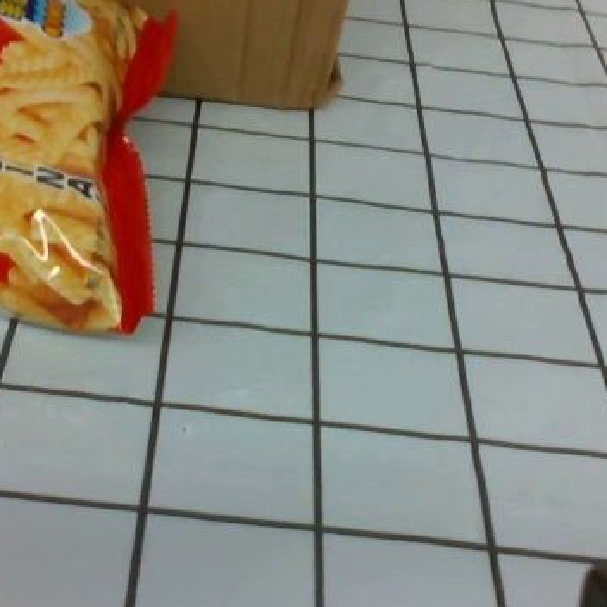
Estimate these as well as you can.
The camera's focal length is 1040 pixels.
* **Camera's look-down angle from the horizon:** 40 deg
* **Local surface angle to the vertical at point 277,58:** 4 deg
